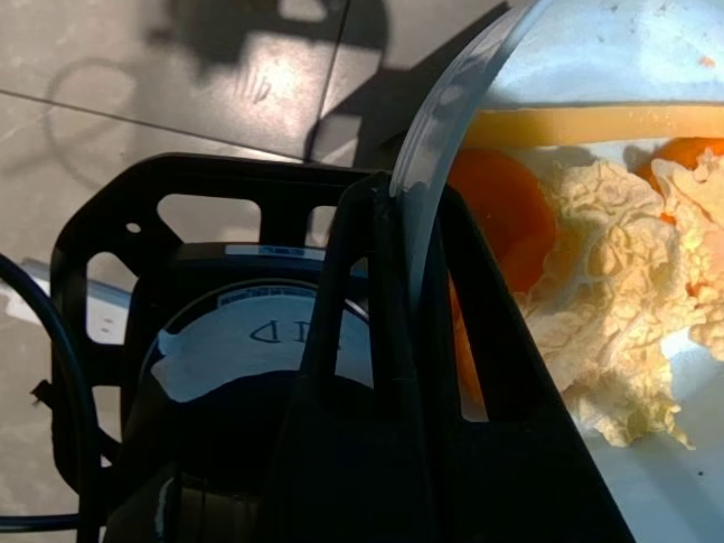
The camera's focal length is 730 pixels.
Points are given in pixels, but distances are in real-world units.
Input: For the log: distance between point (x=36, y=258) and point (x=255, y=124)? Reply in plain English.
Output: Around 0.281 metres, point to point.
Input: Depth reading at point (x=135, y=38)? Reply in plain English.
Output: The depth is 0.686 metres.
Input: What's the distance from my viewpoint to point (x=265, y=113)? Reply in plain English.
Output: Around 0.730 metres.
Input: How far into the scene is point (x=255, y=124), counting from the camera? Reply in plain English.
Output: 0.734 metres, roughly.
